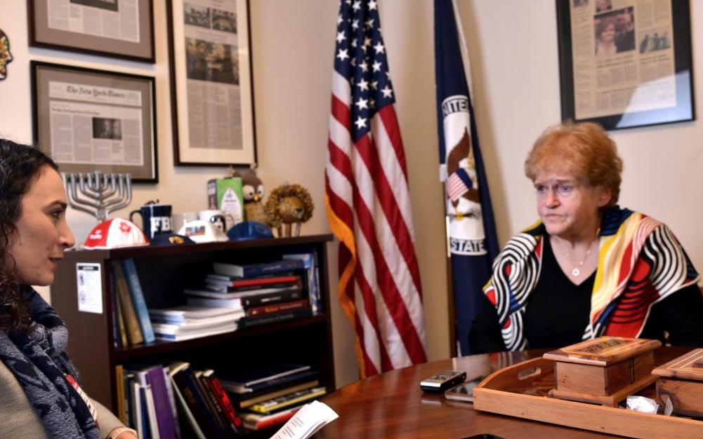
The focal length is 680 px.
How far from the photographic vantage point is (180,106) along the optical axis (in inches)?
99.2

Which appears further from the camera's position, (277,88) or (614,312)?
(277,88)

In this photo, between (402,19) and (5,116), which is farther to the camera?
(402,19)

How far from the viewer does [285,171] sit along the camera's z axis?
114 inches

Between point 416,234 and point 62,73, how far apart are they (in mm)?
1764

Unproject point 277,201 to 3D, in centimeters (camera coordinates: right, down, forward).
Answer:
(-27, -7, 250)

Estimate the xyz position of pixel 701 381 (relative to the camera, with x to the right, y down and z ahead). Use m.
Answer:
(0.52, 0.24, 1.03)

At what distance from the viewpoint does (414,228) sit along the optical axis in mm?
3203

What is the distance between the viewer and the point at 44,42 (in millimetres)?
2140

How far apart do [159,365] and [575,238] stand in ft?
4.24

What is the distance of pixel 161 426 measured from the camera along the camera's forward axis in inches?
76.6

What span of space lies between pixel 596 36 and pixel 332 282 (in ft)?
4.90

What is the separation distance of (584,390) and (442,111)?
1.91 meters

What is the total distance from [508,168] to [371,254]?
2.29ft

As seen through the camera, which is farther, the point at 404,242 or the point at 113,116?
the point at 404,242

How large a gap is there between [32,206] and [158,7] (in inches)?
61.6

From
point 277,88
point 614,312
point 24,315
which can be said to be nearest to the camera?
point 24,315

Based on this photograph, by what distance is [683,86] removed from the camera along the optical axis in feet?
8.15

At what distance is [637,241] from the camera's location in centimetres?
192

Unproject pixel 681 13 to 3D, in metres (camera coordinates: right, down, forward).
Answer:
(1.17, -0.73, 2.48)

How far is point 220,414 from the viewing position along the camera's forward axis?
209cm

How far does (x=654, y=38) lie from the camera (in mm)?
2551

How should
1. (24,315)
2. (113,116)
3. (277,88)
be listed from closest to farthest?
(24,315)
(113,116)
(277,88)
